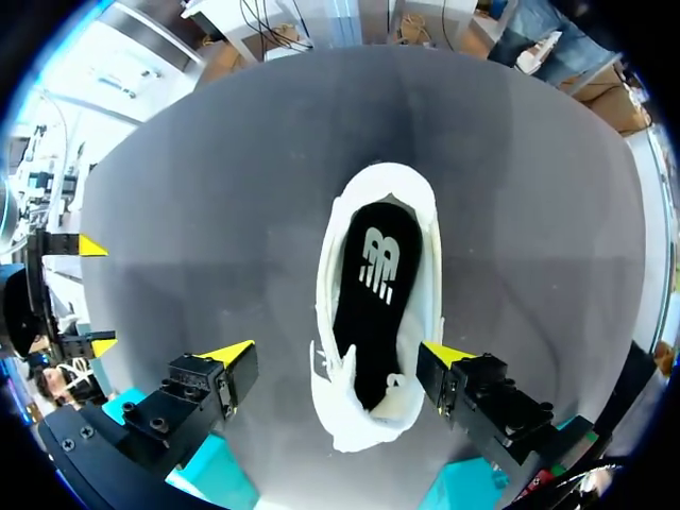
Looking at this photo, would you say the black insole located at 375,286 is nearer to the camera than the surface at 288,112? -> Yes
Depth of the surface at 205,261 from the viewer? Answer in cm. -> 25.7
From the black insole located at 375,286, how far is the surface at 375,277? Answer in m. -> 0.007
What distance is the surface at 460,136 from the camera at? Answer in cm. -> 19.6
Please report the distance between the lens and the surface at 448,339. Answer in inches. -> 8.6
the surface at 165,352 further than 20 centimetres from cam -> Yes
